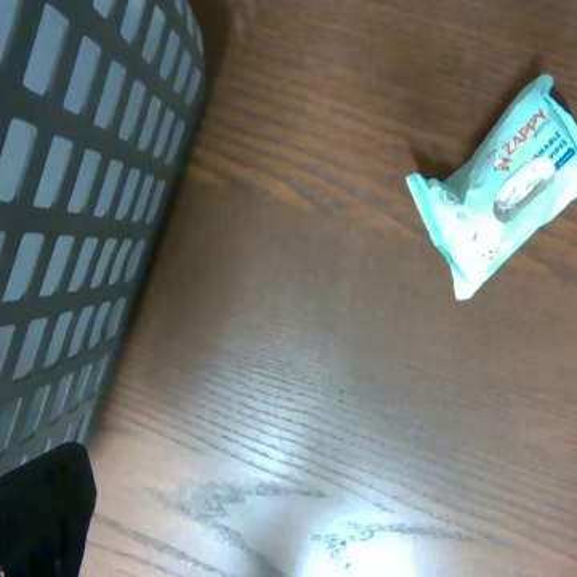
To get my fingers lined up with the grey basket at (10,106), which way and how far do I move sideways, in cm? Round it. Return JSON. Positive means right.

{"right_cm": -10}

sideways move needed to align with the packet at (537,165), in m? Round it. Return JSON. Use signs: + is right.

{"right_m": 0.11}

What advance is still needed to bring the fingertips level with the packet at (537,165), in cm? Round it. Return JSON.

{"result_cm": 23}

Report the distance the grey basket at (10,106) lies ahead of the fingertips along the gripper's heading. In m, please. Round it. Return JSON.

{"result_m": 0.09}

